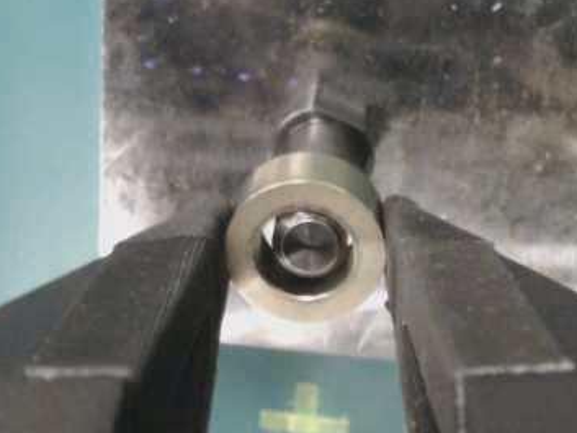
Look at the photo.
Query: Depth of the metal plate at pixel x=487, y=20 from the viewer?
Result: 19.9 cm
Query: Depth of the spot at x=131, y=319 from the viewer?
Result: 10.5 cm
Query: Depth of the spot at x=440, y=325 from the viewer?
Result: 10.7 cm
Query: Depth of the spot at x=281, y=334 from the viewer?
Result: 22.7 cm
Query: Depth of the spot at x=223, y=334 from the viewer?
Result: 22.7 cm
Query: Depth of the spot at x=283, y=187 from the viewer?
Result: 14.6 cm
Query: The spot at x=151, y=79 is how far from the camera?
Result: 20.7 cm
